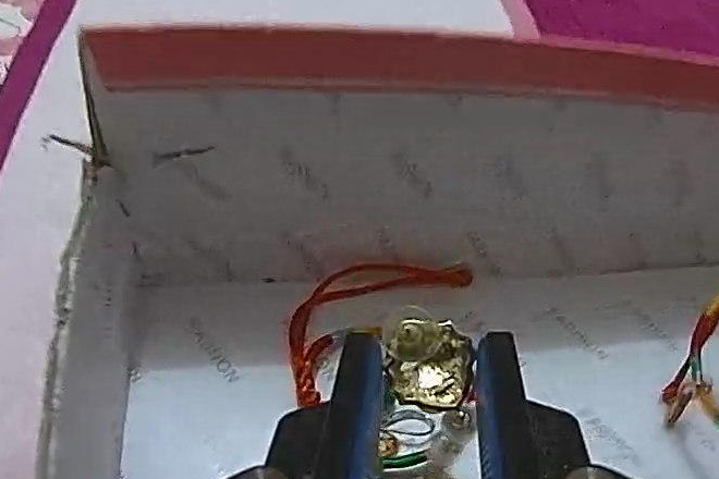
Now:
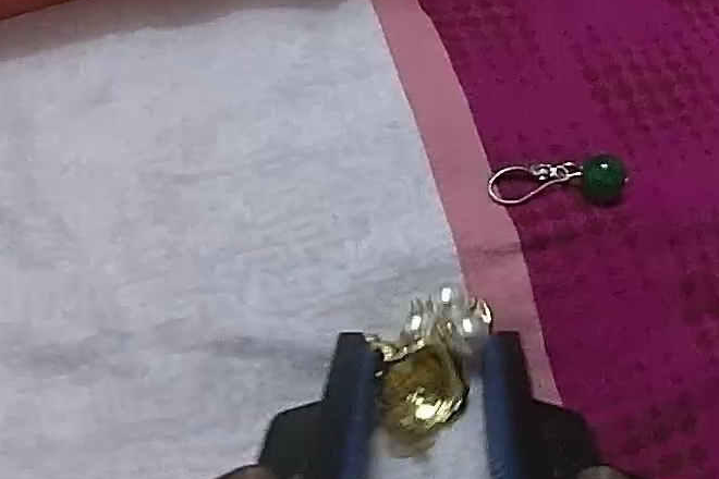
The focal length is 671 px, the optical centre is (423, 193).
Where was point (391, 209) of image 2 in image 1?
out of view
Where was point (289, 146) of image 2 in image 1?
out of view
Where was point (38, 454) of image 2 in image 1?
out of view
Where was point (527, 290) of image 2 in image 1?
out of view
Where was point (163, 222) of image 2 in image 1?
out of view
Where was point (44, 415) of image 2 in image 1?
out of view
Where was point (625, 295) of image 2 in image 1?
out of view
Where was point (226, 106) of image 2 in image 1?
out of view
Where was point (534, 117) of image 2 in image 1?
out of view
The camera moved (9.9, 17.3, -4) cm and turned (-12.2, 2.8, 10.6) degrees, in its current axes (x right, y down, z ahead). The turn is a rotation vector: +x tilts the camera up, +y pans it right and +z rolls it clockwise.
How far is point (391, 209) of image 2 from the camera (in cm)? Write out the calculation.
In image 1: out of view, so can't triangulate
Depth ≈ 13.2 cm
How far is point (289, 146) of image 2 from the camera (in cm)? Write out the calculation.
In image 1: out of view, so can't triangulate
Depth ≈ 13.7 cm
